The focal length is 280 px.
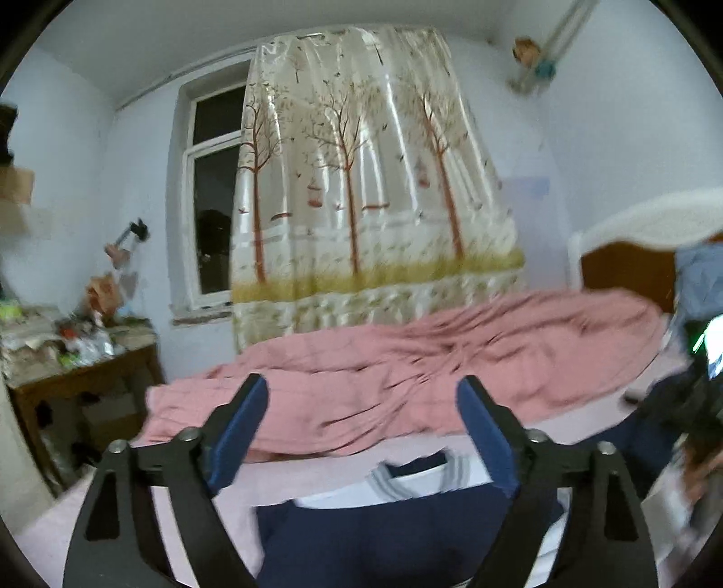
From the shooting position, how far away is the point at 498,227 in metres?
1.143

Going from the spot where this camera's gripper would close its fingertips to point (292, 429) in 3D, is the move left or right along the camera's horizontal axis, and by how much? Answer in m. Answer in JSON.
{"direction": "left", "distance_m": 0.140}

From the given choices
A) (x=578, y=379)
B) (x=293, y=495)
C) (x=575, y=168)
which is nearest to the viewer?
(x=293, y=495)

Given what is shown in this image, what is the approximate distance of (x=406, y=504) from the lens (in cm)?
36.5

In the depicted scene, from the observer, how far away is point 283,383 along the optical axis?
0.594m

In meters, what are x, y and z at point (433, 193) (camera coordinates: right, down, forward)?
(0.320, -0.471, 1.114)

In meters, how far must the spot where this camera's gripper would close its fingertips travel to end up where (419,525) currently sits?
0.360

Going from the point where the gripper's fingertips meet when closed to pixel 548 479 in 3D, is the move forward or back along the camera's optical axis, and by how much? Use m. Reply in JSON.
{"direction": "back", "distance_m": 0.078}

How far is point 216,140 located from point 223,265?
80.5cm

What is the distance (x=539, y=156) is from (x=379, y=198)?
106.7cm

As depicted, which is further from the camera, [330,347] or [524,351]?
[330,347]

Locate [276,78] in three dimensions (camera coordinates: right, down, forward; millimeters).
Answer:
(-413, -1111, 1008)

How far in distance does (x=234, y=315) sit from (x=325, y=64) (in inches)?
57.63

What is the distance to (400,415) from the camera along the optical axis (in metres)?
0.610

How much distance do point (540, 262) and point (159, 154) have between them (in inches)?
89.43

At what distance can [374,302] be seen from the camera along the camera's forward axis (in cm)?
114.3

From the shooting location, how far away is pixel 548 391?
0.522 metres

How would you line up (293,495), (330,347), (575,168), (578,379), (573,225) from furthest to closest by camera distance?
1. (573,225)
2. (575,168)
3. (330,347)
4. (578,379)
5. (293,495)

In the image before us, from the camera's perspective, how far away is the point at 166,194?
120.1 centimetres

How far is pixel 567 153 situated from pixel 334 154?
4.334 feet

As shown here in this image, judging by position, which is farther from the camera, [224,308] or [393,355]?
[224,308]

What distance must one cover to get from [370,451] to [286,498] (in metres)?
0.217

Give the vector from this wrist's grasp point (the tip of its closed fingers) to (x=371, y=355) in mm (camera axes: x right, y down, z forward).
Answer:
(32, 108, 610)

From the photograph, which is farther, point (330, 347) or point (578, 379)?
point (330, 347)

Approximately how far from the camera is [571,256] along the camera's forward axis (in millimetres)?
1207

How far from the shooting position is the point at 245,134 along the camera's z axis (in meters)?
1.099

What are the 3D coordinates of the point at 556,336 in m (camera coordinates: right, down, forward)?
(0.526, 0.091, 0.606)
